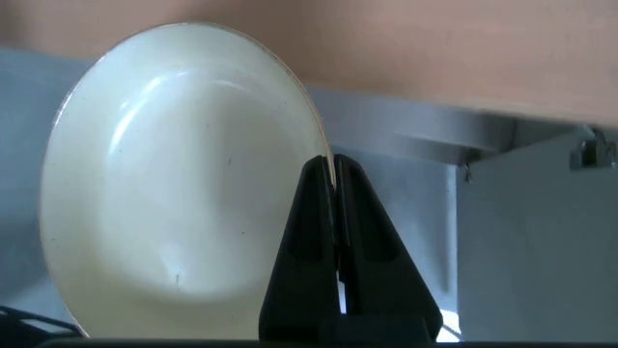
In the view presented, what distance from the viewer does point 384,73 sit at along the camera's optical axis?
0.607 ft

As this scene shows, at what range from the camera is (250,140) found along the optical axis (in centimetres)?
16.0

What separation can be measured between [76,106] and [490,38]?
0.23 metres

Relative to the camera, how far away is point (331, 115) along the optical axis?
0.54 m

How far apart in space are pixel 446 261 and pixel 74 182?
92.0 centimetres

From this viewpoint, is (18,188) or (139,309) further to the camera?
(18,188)

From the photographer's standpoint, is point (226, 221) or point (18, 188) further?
point (18, 188)

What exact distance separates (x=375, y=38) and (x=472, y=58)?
5.6 cm

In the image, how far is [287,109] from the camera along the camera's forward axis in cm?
15.1

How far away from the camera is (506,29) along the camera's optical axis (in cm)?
17.5

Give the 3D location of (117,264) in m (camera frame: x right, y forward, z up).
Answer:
(-0.103, 0.169, -0.049)

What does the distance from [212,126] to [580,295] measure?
1.064ft

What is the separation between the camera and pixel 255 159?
15.9cm

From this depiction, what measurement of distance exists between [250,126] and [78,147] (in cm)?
9.5

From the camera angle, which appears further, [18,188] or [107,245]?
[18,188]

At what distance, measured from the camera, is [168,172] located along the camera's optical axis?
17.1cm

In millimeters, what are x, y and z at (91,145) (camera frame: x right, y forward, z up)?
(-118, 171, 15)

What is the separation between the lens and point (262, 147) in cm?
15.8

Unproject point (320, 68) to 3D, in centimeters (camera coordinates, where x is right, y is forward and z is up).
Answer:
(0.8, 19.3, 6.5)

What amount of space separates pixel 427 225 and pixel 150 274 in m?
0.85

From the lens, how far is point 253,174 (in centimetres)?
16.0
